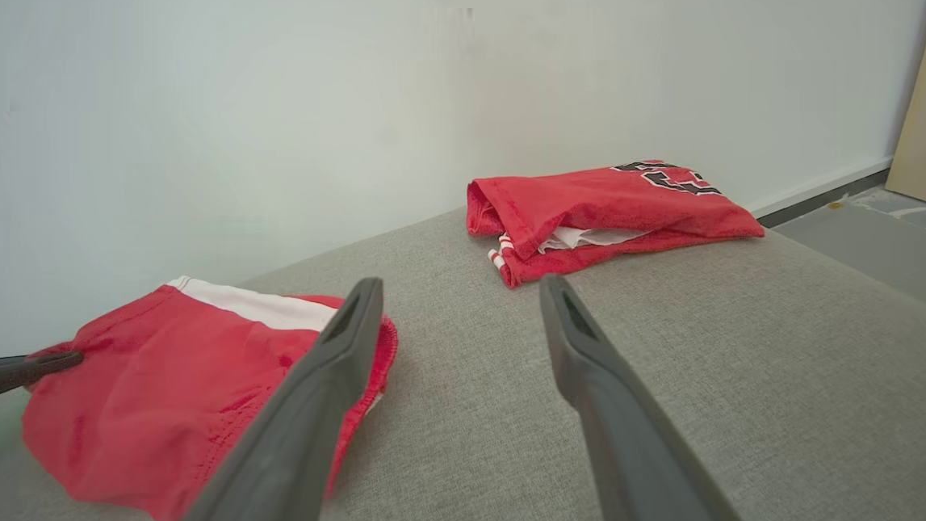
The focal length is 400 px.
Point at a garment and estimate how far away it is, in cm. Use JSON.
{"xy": [160, 392], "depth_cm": 23.4}
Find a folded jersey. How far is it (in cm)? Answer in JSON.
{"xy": [603, 207], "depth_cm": 29.2}
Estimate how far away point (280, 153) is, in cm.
54.6
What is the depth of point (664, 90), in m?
0.65
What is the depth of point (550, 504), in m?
0.17
